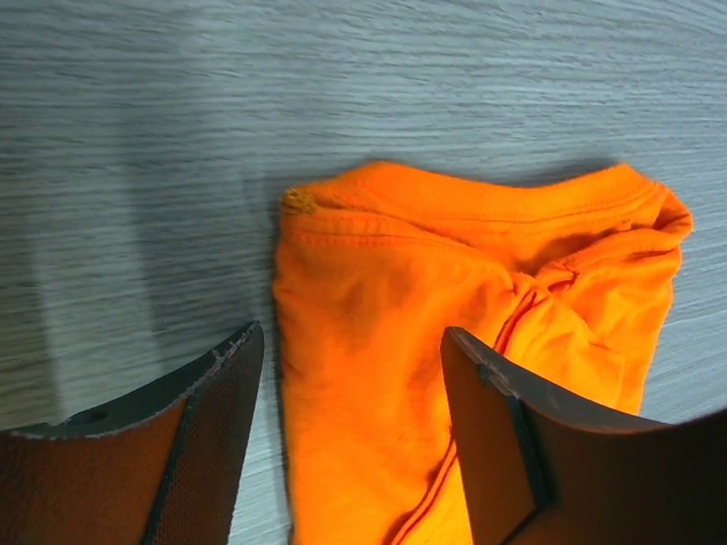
Along the viewing direction, how far away is the spot at (447, 464) in millimeters? Number only. 180
Measure how far the spot at (447, 464) and the spot at (92, 337) are from each other. I need it in millimeters. Number only. 136
I'd like the distance from the camera to the spot at (173, 475). I need it in millimeters. Number only. 75
